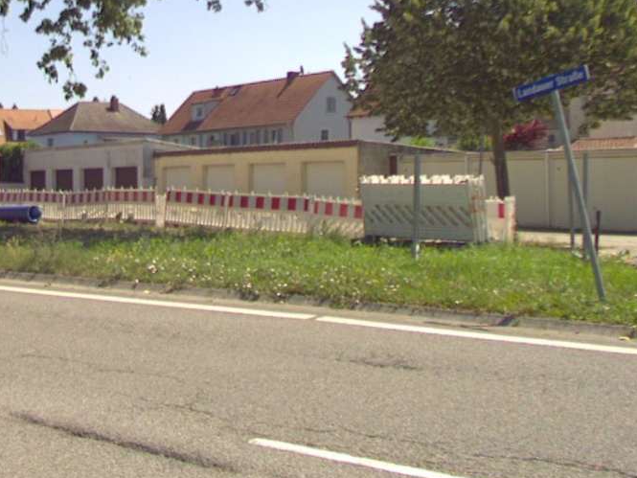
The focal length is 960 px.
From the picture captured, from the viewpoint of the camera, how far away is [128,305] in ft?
33.3

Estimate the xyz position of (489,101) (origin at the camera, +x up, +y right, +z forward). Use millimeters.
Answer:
(3231, 3918, 24441)

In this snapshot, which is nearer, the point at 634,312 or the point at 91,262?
the point at 634,312

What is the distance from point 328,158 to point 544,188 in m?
8.05

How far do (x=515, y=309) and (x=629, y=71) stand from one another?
51.1ft

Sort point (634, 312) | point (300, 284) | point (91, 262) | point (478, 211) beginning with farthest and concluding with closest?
1. point (478, 211)
2. point (91, 262)
3. point (300, 284)
4. point (634, 312)

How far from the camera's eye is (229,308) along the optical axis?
10.1 metres

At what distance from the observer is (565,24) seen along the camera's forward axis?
23196mm

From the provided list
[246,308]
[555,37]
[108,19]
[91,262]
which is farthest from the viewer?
[555,37]

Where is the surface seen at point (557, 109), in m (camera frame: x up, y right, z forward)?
(3.15, 5.66, 25.61)

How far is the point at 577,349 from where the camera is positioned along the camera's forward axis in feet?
26.7

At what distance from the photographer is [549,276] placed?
10809 millimetres

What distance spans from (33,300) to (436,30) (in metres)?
14.6

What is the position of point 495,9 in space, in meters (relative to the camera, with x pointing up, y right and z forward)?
(4.90, 3.74, 22.24)

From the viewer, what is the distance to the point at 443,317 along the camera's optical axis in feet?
31.9

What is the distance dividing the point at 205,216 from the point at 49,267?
364 inches

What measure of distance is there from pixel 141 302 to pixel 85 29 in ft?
43.8

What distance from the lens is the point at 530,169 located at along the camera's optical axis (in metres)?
33.0

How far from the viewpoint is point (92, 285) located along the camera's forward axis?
12082 mm

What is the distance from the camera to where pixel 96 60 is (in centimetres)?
2231

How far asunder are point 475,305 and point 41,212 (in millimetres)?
17183

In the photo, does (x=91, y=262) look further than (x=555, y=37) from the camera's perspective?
No
